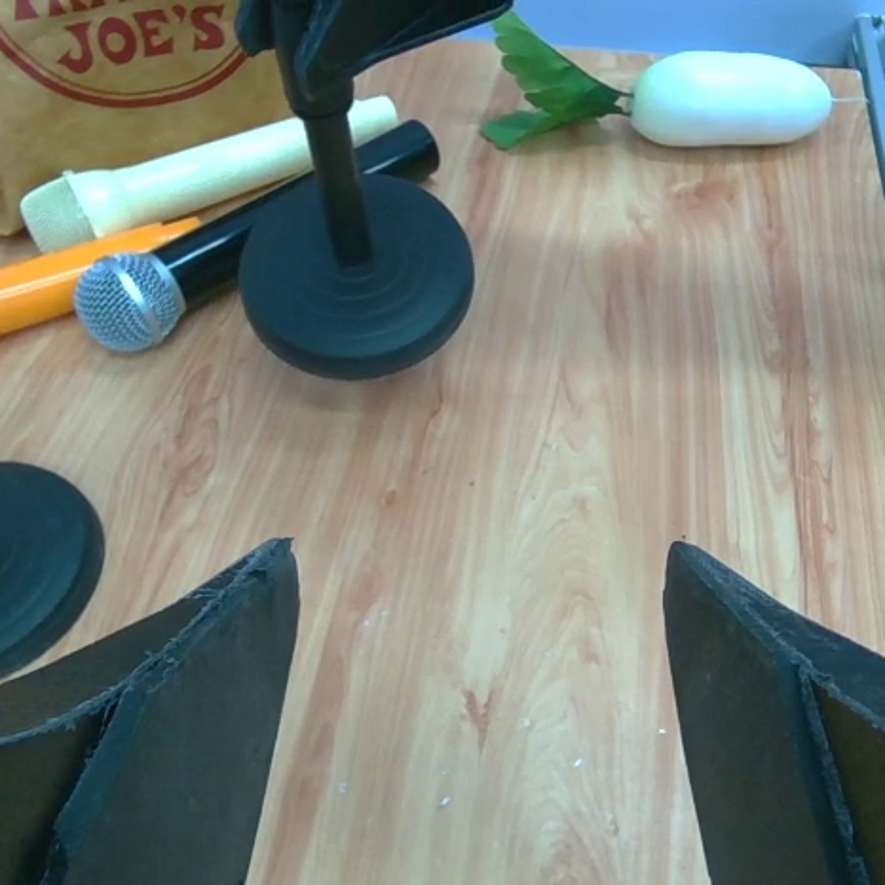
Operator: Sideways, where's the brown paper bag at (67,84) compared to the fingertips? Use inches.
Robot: left 9.0
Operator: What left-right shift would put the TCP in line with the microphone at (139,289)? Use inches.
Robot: left 6.9
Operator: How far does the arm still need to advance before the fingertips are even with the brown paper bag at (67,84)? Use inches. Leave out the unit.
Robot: 14.0
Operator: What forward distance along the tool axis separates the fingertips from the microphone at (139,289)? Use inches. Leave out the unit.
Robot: 9.7
